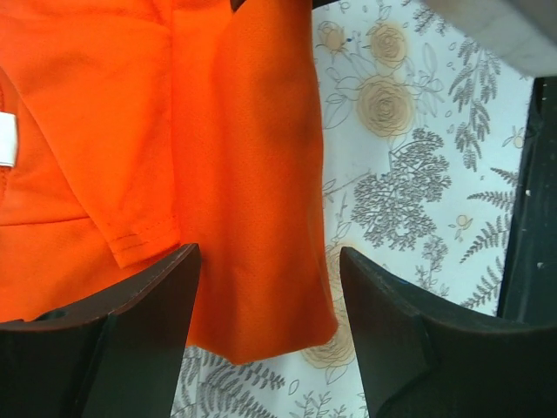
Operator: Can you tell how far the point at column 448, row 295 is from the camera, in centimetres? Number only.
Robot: 22
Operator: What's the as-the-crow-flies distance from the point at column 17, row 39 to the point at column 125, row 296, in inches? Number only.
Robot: 6
